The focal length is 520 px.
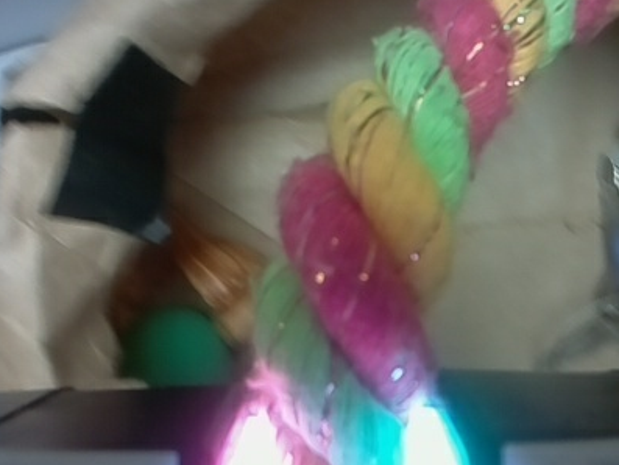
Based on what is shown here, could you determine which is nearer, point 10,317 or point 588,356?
point 10,317

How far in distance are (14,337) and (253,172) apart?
0.351 feet

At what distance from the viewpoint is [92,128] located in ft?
0.346

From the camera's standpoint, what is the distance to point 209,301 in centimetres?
17.4

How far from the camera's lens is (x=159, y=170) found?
0.114 m

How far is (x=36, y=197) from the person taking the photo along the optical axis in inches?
4.08

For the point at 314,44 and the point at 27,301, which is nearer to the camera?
the point at 27,301

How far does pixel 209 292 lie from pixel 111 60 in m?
0.089

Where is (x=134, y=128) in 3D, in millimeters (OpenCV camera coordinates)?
(-37, -22, 109)

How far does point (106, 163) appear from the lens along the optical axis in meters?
0.107

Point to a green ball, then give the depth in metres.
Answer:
(176,348), 0.168 metres

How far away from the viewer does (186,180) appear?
19.5 cm

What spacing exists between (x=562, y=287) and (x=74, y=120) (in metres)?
0.178

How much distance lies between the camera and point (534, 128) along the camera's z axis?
19.1cm

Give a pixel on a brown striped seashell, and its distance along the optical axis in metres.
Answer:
(208, 273), 0.176 metres

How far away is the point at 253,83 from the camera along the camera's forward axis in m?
0.191

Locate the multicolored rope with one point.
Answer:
(426, 153)

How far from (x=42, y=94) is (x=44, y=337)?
0.050 metres

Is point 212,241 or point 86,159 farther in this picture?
point 212,241

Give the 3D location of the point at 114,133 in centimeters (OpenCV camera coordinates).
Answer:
(-4.1, -2.1, 10.7)
